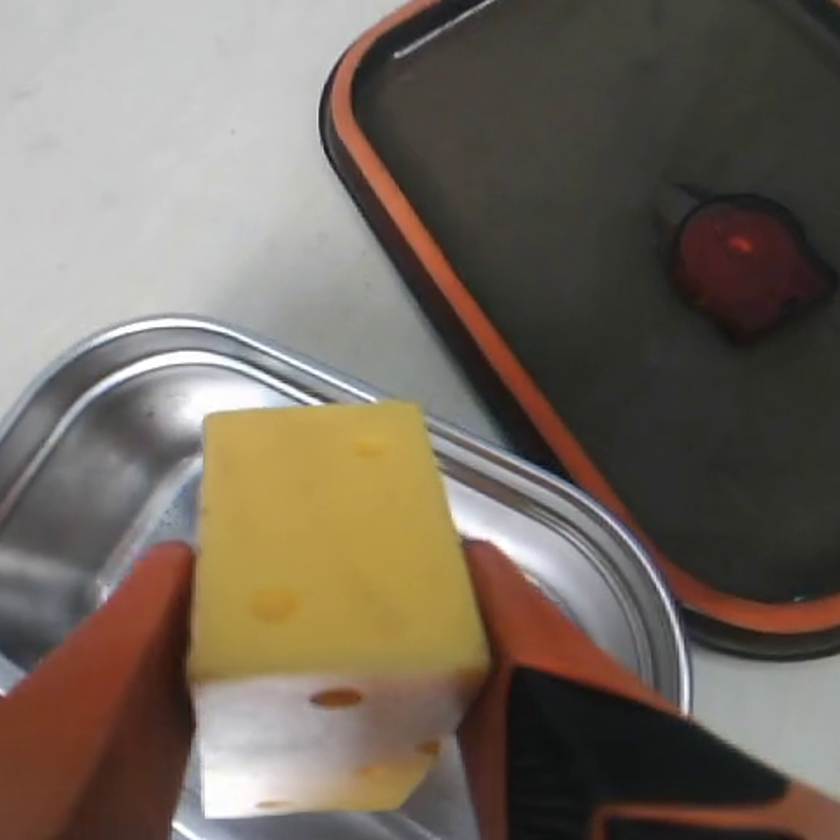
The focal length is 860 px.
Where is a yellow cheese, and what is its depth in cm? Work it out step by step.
Pixel: (340, 657)
Edge pixels: (194, 616), (475, 601)
Span in the image = √((475 − 194)² + (616 − 601)²) = 281 px
Actual span ≈ 3.1 cm
Depth = focal length × actual span / span in the image = 860 × 3.1 / 281 = 9.5 cm
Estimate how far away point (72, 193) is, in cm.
28.3
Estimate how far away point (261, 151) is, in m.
0.275
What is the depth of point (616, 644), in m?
0.168
